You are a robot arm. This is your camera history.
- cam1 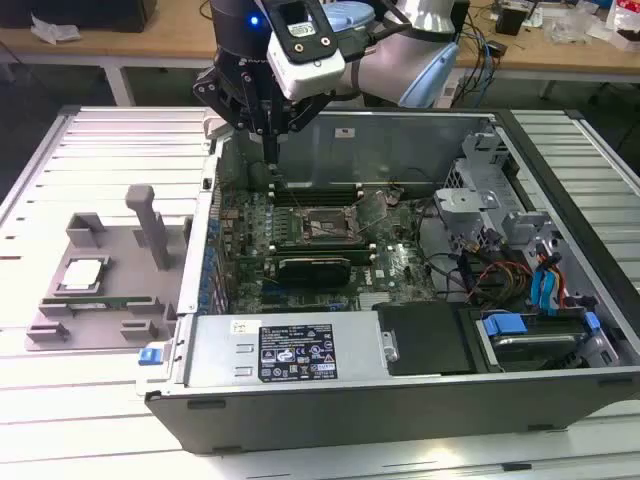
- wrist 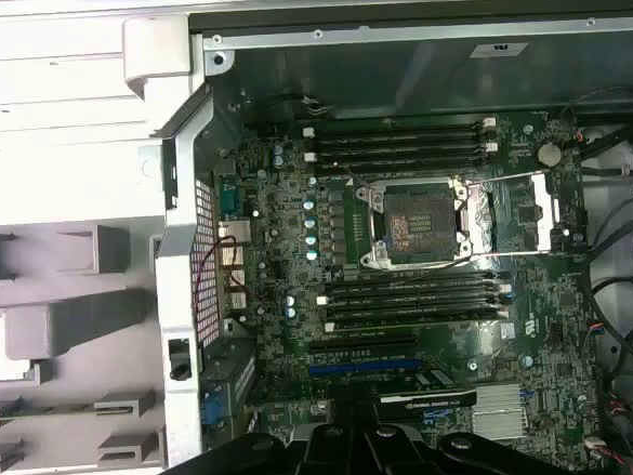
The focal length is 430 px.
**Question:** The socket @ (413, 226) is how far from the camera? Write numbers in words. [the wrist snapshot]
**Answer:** thirty-six centimetres

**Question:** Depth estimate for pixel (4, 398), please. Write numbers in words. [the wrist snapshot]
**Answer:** thirty-six centimetres

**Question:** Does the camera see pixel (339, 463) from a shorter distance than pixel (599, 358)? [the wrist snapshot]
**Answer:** yes

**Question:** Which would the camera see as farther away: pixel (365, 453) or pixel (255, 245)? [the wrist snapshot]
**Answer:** pixel (255, 245)

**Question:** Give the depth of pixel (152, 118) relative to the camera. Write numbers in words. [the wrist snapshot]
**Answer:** twenty-one centimetres

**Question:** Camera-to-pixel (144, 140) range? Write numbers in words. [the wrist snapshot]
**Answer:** thirty-eight centimetres

